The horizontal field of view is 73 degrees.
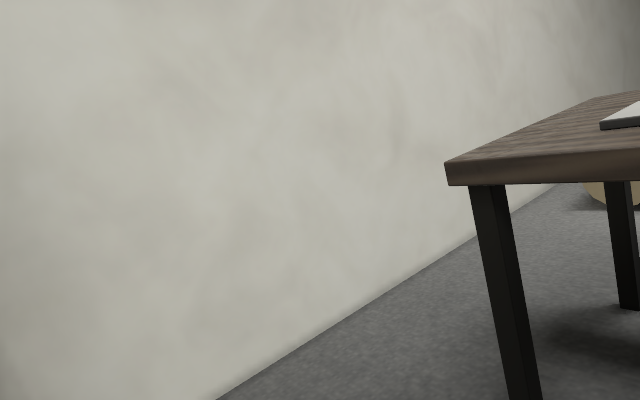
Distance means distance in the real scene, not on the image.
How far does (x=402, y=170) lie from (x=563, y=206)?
100.7 cm

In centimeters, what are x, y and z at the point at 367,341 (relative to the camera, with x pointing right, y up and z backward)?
(16.0, -47.8, -145.0)

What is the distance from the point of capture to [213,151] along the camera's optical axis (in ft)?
4.399

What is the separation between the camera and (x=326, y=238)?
1.601m

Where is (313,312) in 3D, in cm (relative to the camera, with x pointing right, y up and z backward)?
(-2.4, -41.0, -156.7)

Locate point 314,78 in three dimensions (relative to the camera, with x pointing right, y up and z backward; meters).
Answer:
(-0.020, 0.443, -1.567)

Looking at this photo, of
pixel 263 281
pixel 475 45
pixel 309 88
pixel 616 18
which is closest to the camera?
pixel 263 281

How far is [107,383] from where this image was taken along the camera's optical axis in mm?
1166

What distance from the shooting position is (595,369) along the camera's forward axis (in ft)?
3.473

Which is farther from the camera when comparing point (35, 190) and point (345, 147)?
point (345, 147)

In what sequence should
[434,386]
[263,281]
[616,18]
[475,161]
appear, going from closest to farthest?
[475,161], [434,386], [263,281], [616,18]

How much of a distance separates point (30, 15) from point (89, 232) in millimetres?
557

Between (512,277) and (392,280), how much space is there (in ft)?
3.250

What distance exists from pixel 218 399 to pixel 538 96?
2.326 metres

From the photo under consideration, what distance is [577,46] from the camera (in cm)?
280.1

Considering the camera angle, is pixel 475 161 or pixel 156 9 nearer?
pixel 475 161

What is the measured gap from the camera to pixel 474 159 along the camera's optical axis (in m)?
0.773

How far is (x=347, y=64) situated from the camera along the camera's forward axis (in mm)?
1658

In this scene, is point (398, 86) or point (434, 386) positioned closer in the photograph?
point (434, 386)

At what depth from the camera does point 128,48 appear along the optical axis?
1.194 m

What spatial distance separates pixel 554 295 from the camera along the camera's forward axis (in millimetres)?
1431

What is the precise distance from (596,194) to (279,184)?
5.103 ft

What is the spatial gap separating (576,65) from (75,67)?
9.505 ft
